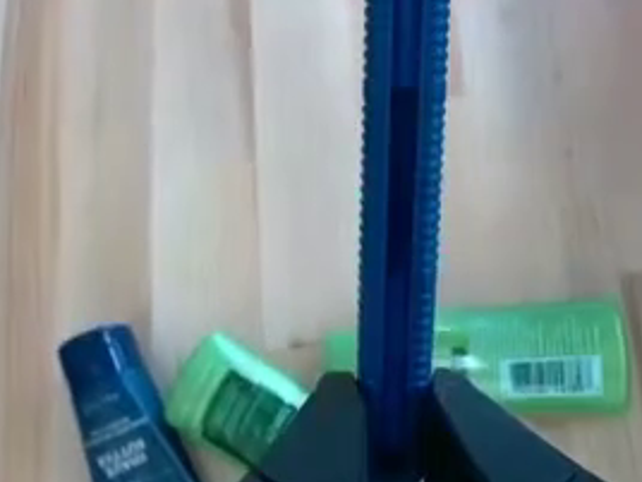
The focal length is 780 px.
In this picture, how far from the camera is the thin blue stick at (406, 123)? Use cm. 9.5 cm
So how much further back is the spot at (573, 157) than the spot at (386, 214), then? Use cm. 19.3 cm
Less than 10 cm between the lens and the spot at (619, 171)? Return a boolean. false
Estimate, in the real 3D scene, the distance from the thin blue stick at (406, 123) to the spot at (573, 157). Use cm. 21.3 cm
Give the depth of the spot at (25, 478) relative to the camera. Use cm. 30.1 cm
